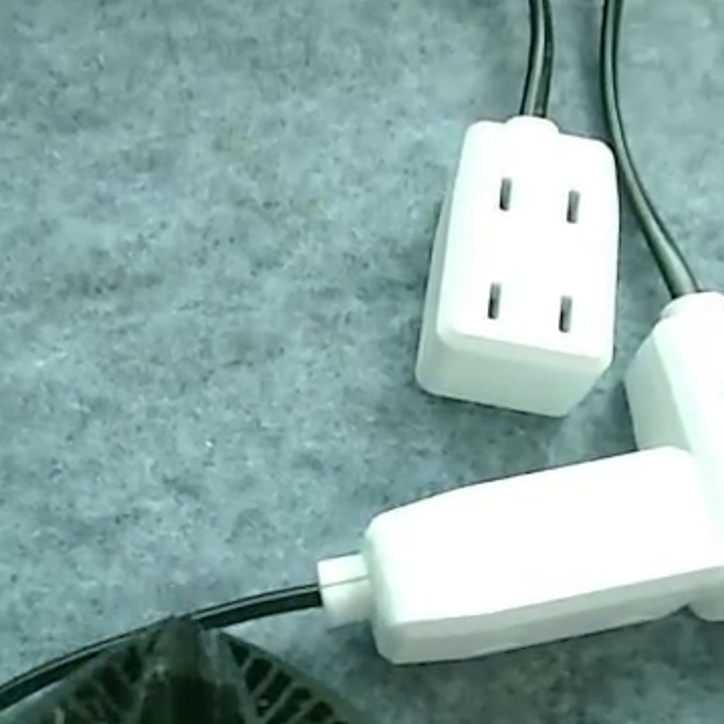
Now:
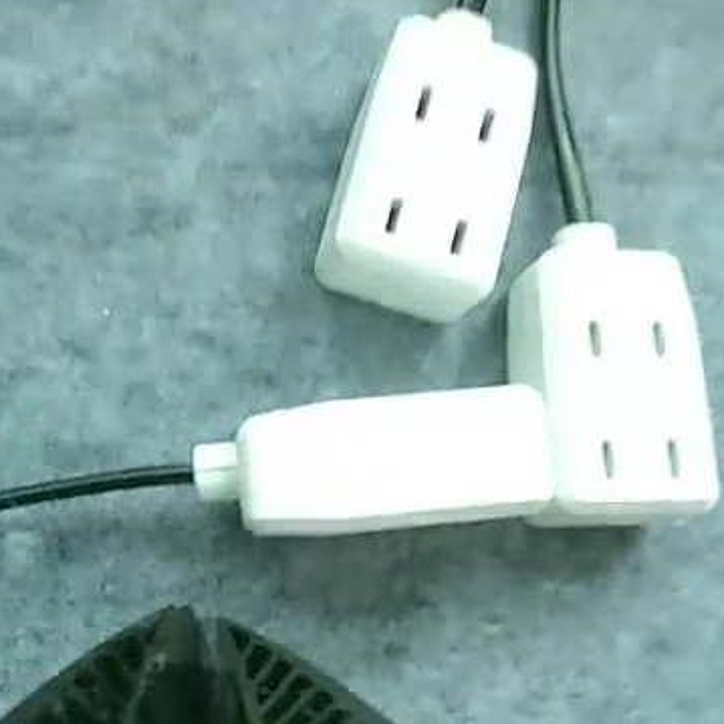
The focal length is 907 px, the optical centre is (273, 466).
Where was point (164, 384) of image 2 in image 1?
[275, 512]
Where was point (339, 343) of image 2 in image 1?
[454, 451]
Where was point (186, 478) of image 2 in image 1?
[312, 600]
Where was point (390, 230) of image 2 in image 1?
[492, 316]
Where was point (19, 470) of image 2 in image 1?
[131, 618]
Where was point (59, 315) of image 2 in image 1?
[161, 455]
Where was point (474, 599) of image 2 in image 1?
[656, 717]
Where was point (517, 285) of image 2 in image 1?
[632, 366]
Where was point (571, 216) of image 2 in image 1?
[676, 293]
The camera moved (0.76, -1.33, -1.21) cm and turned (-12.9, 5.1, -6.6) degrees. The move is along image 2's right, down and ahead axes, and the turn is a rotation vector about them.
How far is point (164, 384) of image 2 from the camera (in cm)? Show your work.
Match in image 1: (275, 512)
Lens distortion: small
Corrected for the turn = (275, 512) rotated by (12.9, -5.1, 6.6) degrees = (200, 301)
Shift in y = 301 - 384 = -83 px
Pixels from centre = 301 - 466 = -165 px
Depth = (focal length * move down - pixels from centre * move ahead) / shift = (907 * (-1.33) - (-165) * (-1.21)) / (-83) = (-1206.31 - 199.65) / (-83) = -1405.96 / (-83) = 16.9 cm
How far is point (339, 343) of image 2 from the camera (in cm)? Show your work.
Match in image 1: (454, 451)
Lens distortion: small
Corrected for the turn = (454, 451) rotated by (12.9, -5.1, 6.6) degrees = (387, 261)
Shift in y = 261 - 343 = -82 px
Pixels from centre = 261 - 466 = -205 px
Depth = (focal length * move down - pixels from centre * move ahead) / shift = (907 * (-1.33) - (-205) * (-1.21)) / (-82) = (-1206.31 - 248.05) / (-82) = -1454.36 / (-82) = 17.7 cm
